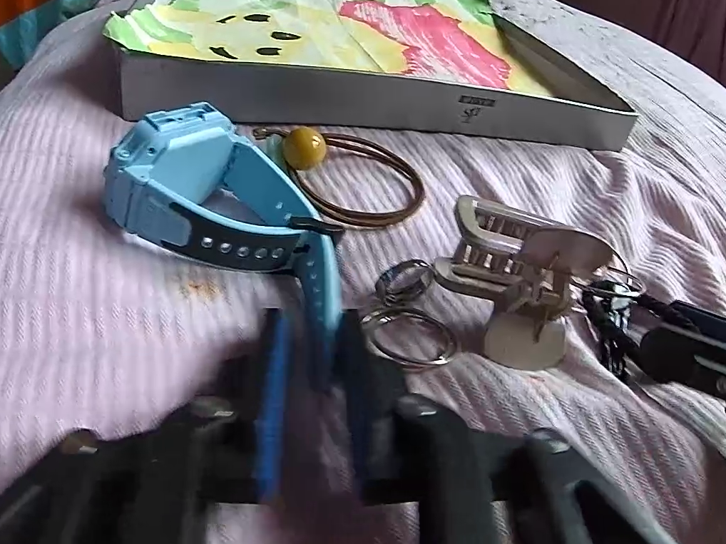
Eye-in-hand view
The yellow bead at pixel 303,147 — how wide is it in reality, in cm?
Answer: 1.8 cm
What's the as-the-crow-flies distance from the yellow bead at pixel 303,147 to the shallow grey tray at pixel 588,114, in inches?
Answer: 7.8 in
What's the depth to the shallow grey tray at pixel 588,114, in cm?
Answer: 24.2 cm
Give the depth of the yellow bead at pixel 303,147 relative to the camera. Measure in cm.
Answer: 18.0 cm
